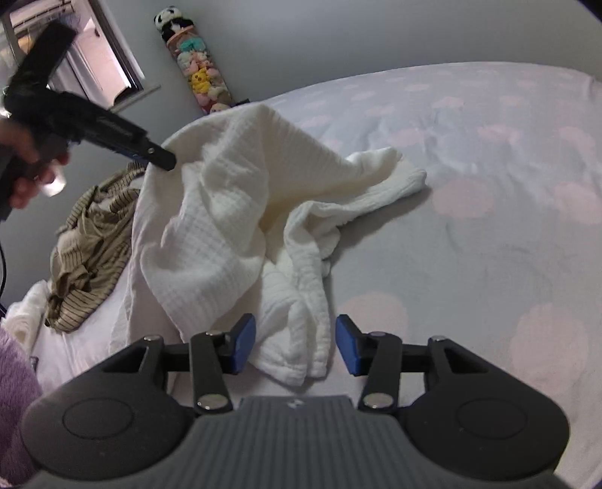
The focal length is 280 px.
1. Does the crumpled tan striped garment lie beyond 100 centimeters of the camera?
No
2. Where in the image do you see the bed, and how far from the camera (in centimetres)?
column 489, row 245, 20.4 centimeters
